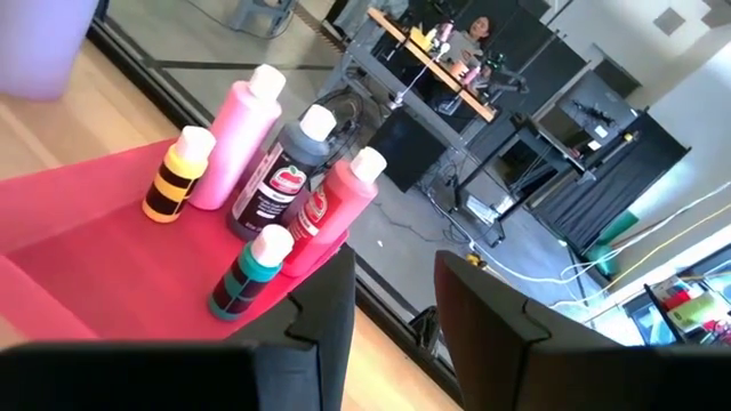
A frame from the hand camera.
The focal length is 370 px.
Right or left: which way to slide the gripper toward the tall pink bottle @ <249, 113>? Left.
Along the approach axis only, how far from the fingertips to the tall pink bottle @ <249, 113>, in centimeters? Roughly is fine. 24 cm.
